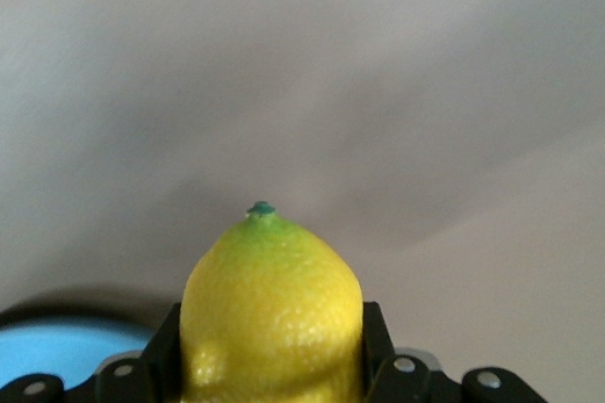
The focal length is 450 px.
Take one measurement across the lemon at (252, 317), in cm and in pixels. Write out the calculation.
Real span ≈ 5.3 cm
Endpoints: (180, 317), (361, 317)
Apparent span = 361 − 180 = 181 px
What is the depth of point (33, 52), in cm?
20.3
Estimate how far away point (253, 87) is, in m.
0.21
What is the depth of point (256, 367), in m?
0.12
